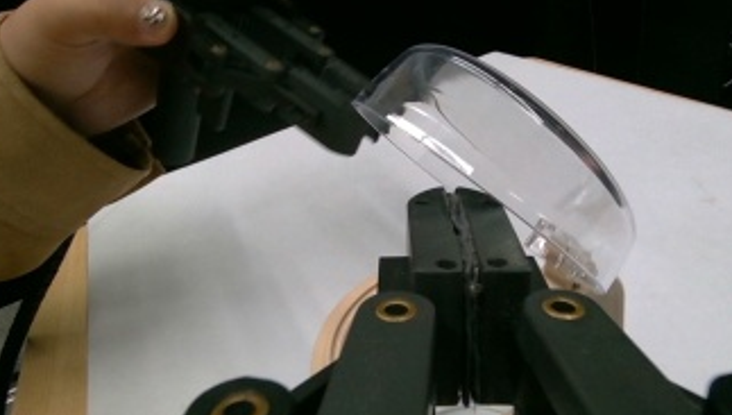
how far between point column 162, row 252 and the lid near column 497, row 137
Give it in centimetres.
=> approx 34.6 centimetres
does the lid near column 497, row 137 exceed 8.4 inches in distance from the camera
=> No.
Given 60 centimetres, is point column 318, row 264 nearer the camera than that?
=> Yes.
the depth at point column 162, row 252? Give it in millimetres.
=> That's 390 millimetres.
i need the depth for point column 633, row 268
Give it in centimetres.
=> That's 26.7 centimetres.
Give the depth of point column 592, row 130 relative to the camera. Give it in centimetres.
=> Maybe 40.4 centimetres.
